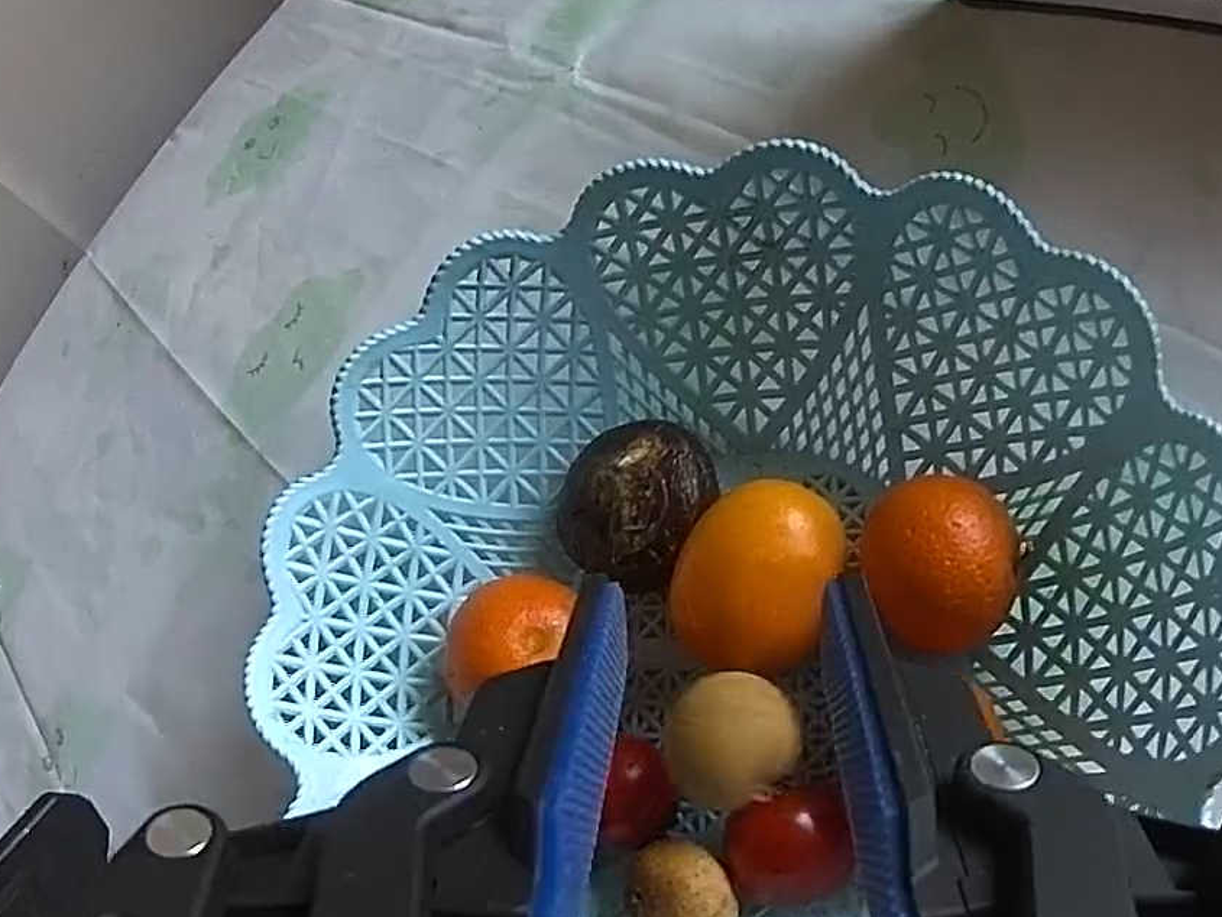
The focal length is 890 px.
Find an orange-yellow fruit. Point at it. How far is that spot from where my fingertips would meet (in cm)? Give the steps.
Where the fingertips would meet: pixel (729, 618), depth ≈ 12.9 cm
Orange-yellow fruit: pixel (761, 570), depth ≈ 18.2 cm
Ahead = object depth - fingertip depth = 18.2 - 12.9 = 5.3 cm
Right of the fingertips ≈ 0.7 cm
Down from the fingertips ≈ 0.5 cm
Distance = sqrt(ahead^2 + right^2 + down^2) = sqrt(5.3^2 + 0.7^2 + 0.5^2) = 5.4 cm
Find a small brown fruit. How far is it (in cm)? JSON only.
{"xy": [681, 896], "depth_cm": 16.3}
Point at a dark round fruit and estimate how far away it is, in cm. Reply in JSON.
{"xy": [624, 505], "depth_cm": 20.5}
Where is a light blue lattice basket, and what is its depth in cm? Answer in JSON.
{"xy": [775, 230], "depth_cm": 21.5}
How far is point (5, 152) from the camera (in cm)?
49.9
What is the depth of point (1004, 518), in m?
0.178
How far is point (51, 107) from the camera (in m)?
0.519
